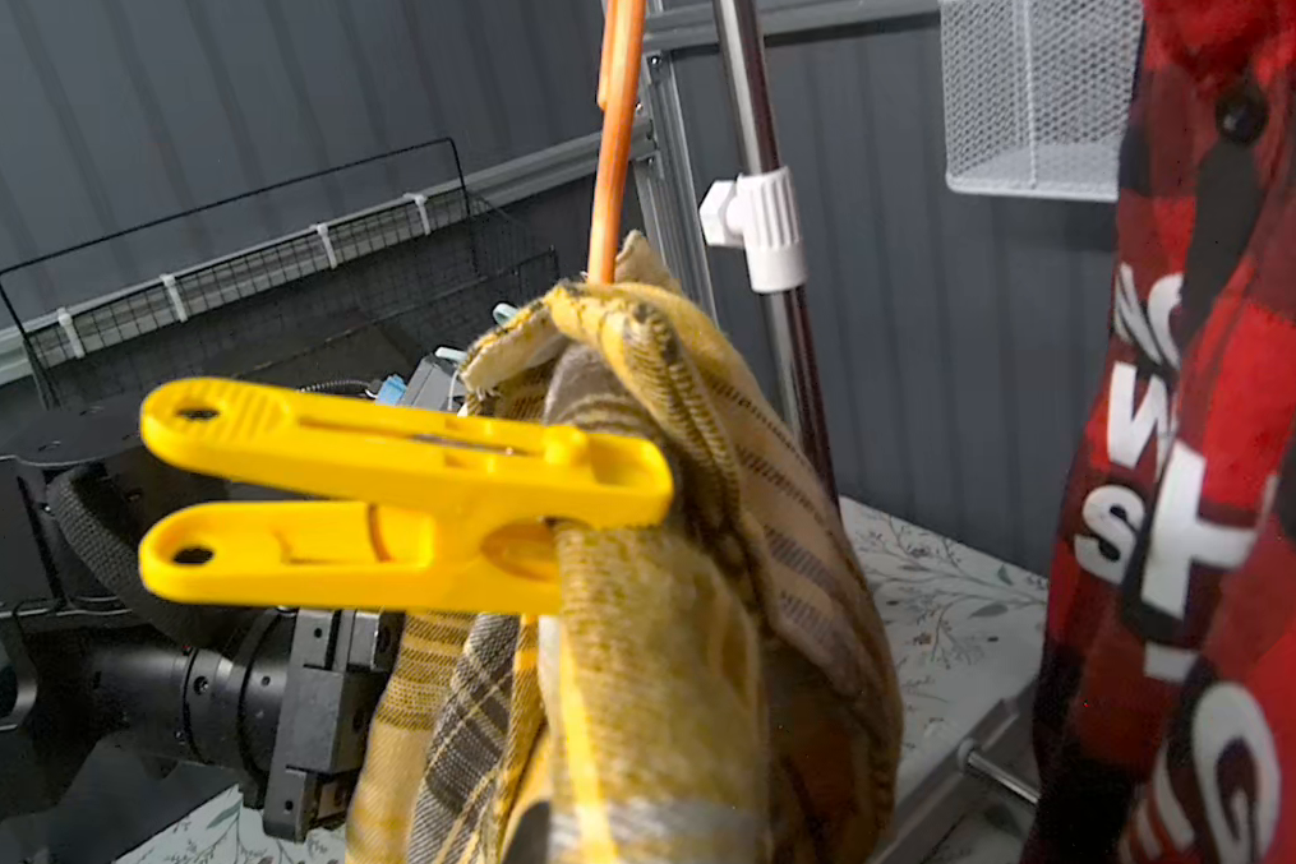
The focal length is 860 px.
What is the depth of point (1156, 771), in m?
0.174
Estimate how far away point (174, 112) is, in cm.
68.0
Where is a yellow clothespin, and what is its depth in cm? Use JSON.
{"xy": [429, 536], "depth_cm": 8.6}
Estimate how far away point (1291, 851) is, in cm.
12.2
